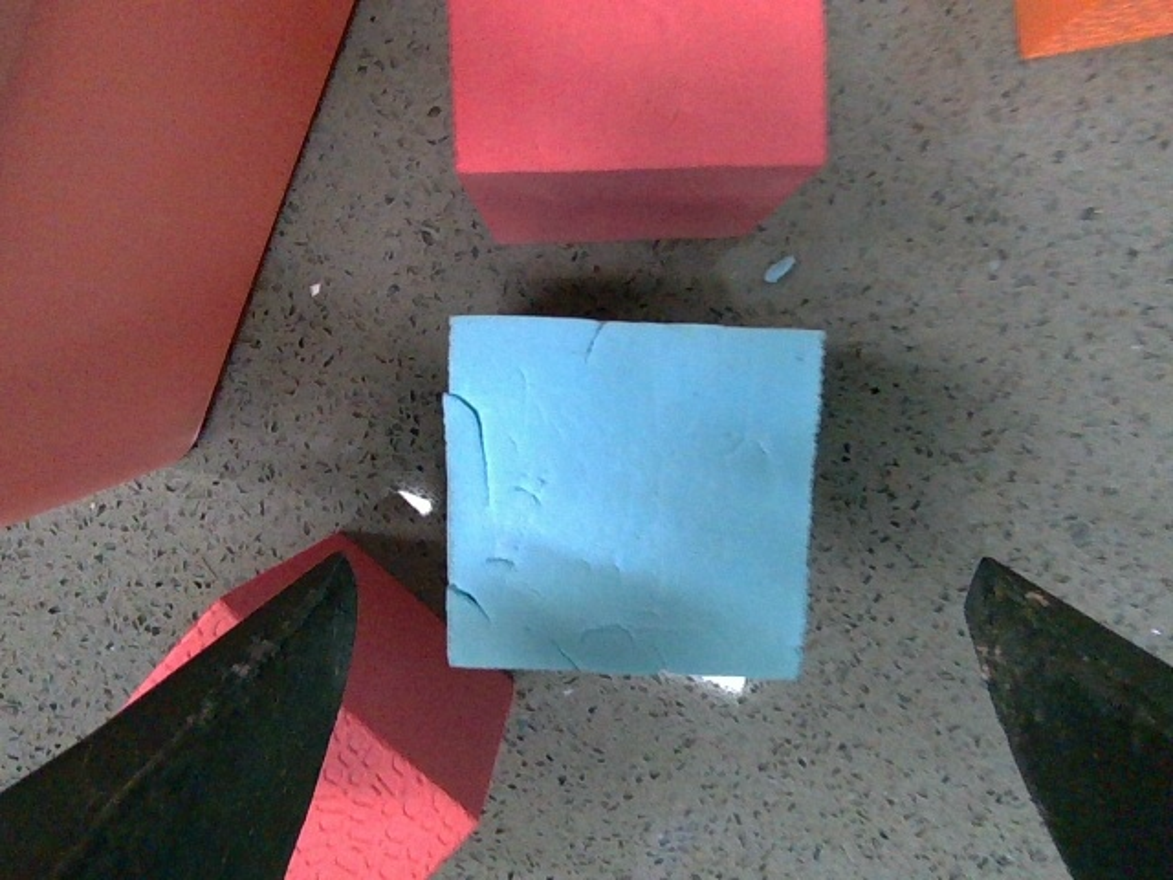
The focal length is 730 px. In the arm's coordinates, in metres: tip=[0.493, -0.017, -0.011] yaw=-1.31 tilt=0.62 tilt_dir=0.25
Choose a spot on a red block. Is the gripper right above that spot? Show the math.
Red block: pixel (669, 118)
Spot straight below the gripper: (647, 574)
Offset right in the image: about 0.001 m
Offset up in the image: about 0.071 m
Image right, in the arm's axes = (cos(yaw), sin(yaw)) = (cos(-1.31), sin(-1.31)) = (0.258, -0.966)
Image up, in the arm's axes = (-sin(yaw), cos(yaw)) = (0.966, 0.258)
Move = offset right * image right + offset up * image up = 0.001 * (0.258, -0.966) + 0.071 * (0.966, 0.258) = (0.069, 0.017) m
New position = tip + move = (0.493, -0.017) + (0.069, 0.017) = (0.562, 0.000) m
Distance to move = sqrt(0.069^2 + 0.017^2) = 0.071 m
Lined up (within 0.02 m)? 0.071 >= 0.02, so no
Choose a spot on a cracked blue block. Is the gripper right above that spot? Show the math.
Cracked blue block: pixel (633, 459)
Spot straight below the gripper: (647, 574)
Offset right in the image: about -0.002 m
Offset up in the image: about 0.018 m
Image right, in the arm's axes = (cos(yaw), sin(yaw)) = (cos(-1.31), sin(-1.31)) = (0.258, -0.966)
Image up, in the arm's axes = (-sin(yaw), cos(yaw)) = (0.966, 0.258)
Move = offset right * image right + offset up * image up = -0.002 * (0.258, -0.966) + 0.018 * (0.966, 0.258) = (0.017, 0.007) m
New position = tip + move = (0.493, -0.017) + (0.017, 0.007) = (0.510, -0.010) m
Distance to move = sqrt(0.017^2 + 0.007^2) = 0.018 m
Lined up (within 0.02 m)? 0.018 < 0.02, so yes
